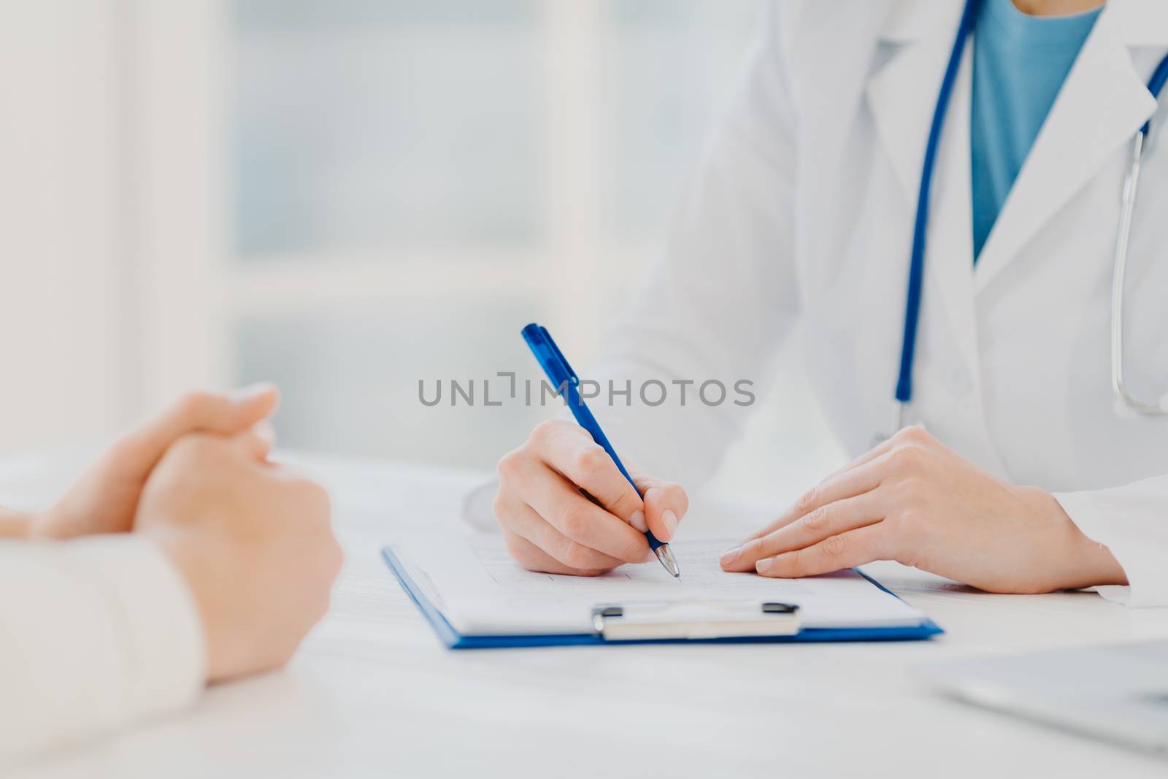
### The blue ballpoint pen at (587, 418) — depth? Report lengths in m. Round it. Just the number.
0.89

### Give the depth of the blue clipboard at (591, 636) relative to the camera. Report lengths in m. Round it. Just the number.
0.73

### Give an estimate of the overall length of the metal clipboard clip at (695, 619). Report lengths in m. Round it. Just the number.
0.09

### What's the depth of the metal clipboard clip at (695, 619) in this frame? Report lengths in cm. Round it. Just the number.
73

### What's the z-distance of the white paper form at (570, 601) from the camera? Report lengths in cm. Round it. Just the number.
77

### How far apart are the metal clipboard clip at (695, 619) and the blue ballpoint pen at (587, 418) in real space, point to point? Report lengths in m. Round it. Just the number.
0.19

